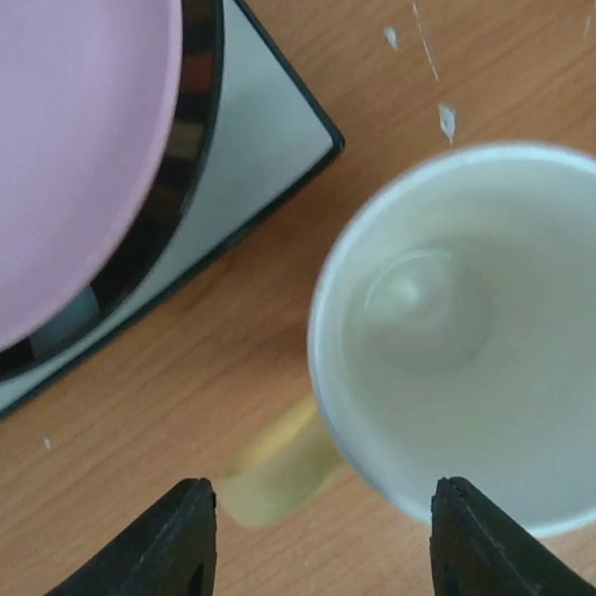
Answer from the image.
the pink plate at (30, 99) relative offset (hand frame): left: 95 mm; up: 64 mm; forward: 111 mm
